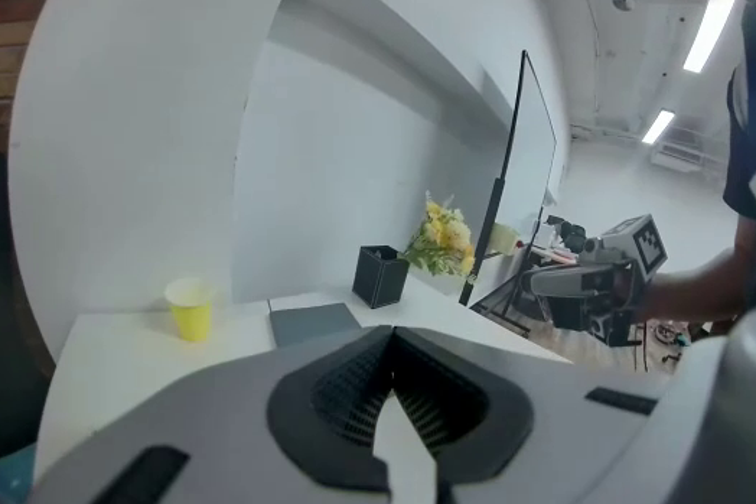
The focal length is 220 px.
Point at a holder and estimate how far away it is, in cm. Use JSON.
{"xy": [380, 276], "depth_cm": 45.3}
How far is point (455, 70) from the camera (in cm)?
64.9
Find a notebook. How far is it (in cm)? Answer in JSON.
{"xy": [312, 322], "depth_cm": 36.3}
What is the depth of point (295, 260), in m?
0.616
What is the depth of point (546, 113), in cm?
108.6
